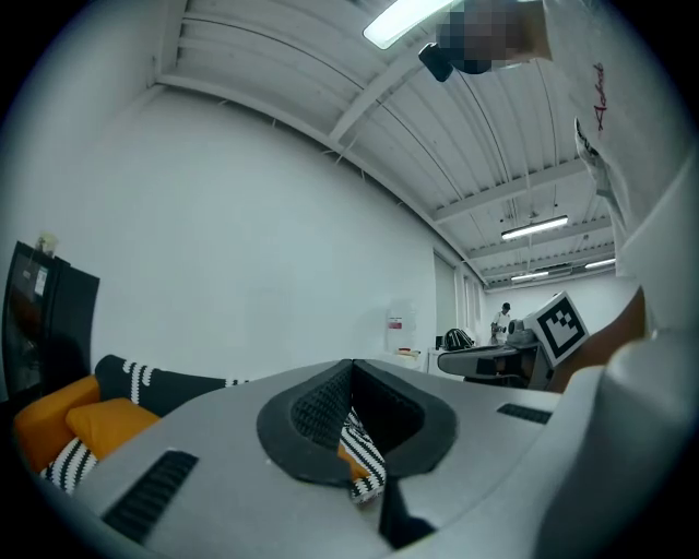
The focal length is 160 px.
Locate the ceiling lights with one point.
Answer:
[410, 15]

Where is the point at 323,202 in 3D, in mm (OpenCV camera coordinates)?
(-253, -692, 1393)

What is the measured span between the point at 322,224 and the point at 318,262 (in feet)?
1.137

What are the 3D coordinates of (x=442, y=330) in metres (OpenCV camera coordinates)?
(1.690, 0.950, 2.779)

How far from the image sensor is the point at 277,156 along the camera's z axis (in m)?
1.168

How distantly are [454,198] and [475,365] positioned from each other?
2.694m

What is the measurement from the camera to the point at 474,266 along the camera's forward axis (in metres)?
3.904

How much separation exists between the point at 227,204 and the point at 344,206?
1013 millimetres

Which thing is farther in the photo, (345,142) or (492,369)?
(345,142)

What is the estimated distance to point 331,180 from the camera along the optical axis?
1.492 m

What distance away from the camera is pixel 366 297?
1.502 metres

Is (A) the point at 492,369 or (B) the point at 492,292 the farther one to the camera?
(B) the point at 492,292

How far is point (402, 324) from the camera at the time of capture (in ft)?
4.529

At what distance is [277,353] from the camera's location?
3.142 ft

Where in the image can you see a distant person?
(506,318)

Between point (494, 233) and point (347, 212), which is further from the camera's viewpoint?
point (494, 233)

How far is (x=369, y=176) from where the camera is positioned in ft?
6.209

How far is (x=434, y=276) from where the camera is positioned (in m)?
2.474

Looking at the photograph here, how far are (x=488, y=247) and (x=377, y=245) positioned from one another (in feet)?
10.568
